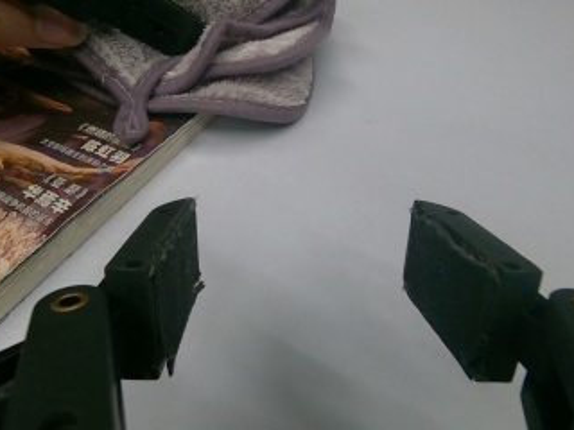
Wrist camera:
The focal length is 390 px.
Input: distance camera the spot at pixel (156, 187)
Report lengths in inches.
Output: 6.8
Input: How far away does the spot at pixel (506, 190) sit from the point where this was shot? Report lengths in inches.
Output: 7.4
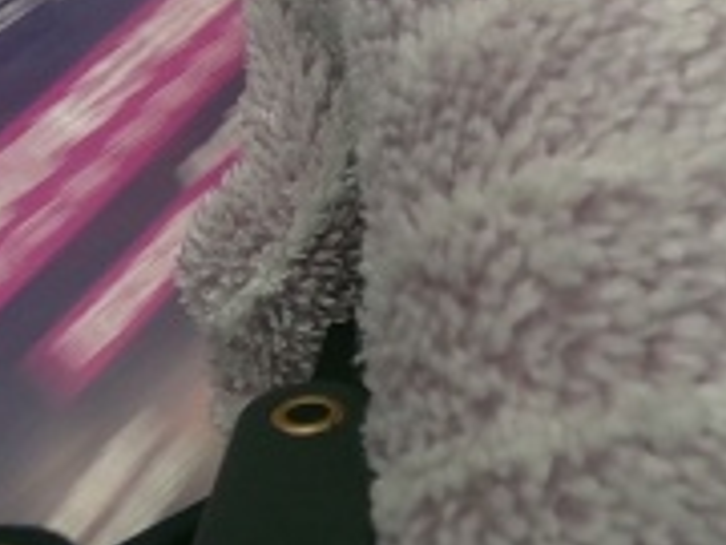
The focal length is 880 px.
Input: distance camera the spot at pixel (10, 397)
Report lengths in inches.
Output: 4.8
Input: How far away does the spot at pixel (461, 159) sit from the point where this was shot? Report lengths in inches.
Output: 2.4
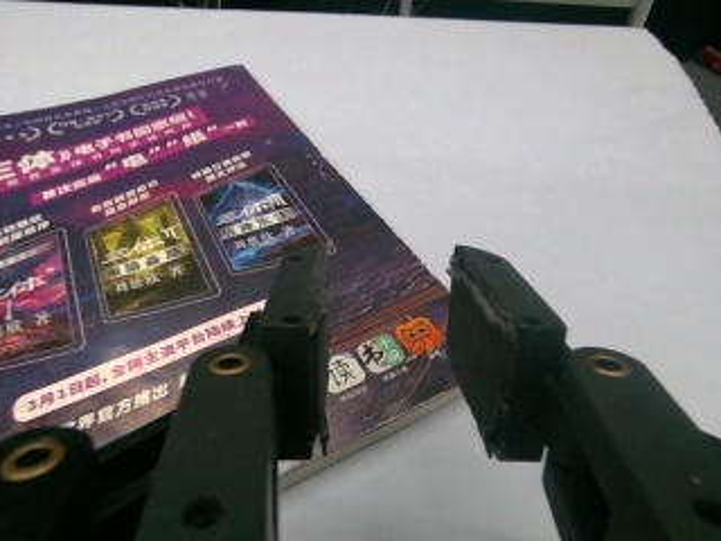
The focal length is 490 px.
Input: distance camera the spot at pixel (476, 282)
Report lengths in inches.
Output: 3.7
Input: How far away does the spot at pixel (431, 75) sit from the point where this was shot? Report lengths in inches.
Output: 12.7
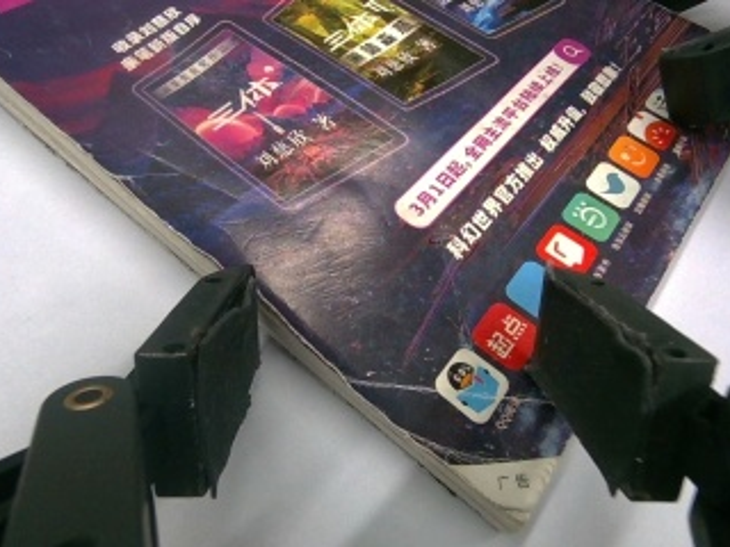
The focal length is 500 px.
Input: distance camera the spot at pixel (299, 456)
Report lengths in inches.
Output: 3.8
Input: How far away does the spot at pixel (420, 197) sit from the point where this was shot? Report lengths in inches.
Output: 4.5
